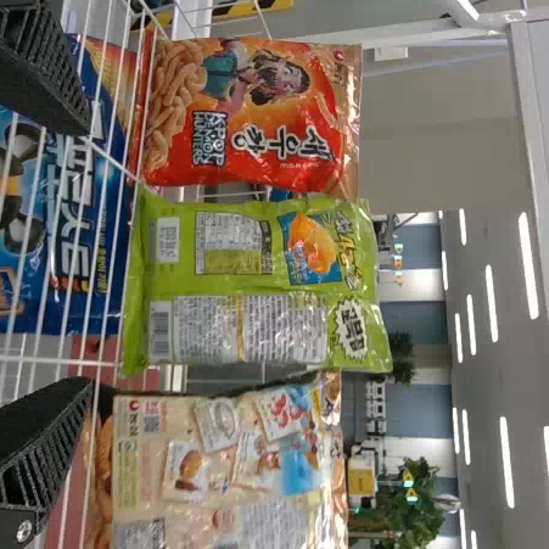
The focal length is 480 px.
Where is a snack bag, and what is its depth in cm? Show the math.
Location: (250, 110)
Edges: (141, 107), (358, 122)
Span in pixels = √((358 − 141)² + (122 − 107)²) = 218 px
True span ≈ 20.5 cm
Depth = focal length × true span / span in pixels = 480 × 20.5 / 218 = 45.1 cm
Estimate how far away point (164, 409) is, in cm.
35.5
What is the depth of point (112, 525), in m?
0.33
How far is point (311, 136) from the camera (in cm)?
43.6
